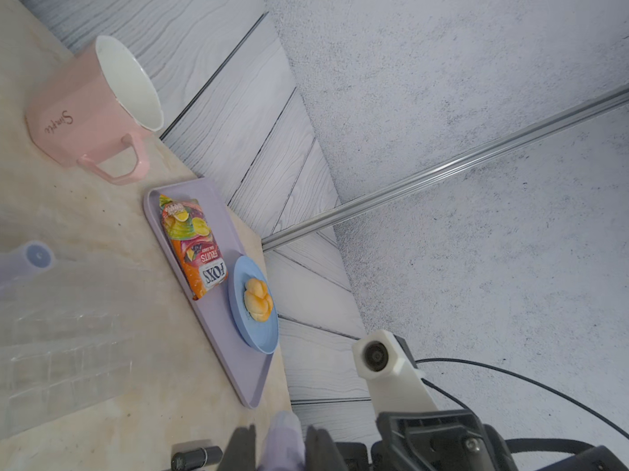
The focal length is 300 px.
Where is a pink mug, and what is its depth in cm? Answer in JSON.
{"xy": [93, 113], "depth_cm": 25.8}
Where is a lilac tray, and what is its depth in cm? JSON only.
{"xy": [244, 362], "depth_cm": 55.5}
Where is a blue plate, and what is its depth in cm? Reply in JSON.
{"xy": [247, 269], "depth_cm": 65.6}
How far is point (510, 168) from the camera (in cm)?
74.9
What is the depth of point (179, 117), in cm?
52.6
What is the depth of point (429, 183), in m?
0.79
